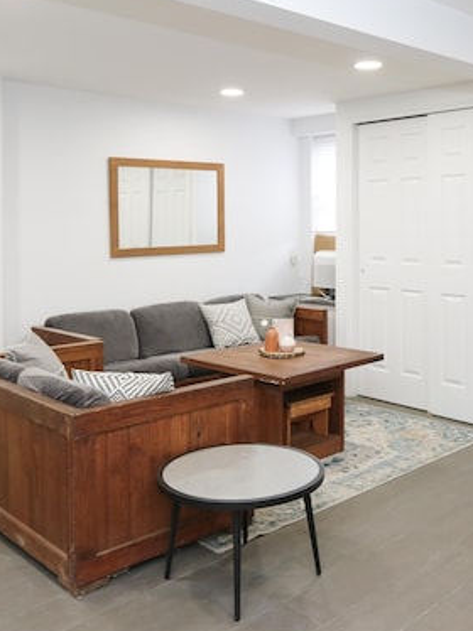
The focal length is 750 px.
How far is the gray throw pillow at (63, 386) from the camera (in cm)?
293.0
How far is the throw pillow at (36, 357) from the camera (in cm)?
368.0
